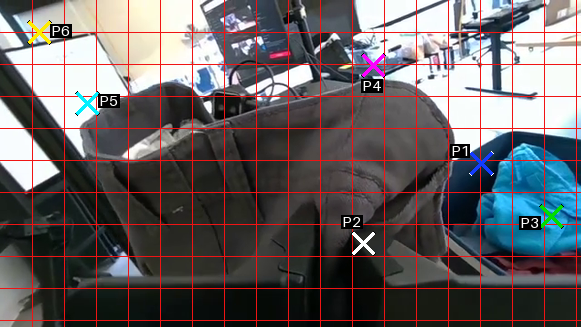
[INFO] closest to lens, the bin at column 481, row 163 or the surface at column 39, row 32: The bin at column 481, row 163
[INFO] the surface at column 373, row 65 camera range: 2.29 meters
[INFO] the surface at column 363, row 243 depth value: 0.07 meters
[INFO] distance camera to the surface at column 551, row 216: 0.40 meters
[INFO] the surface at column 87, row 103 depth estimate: 2.44 meters
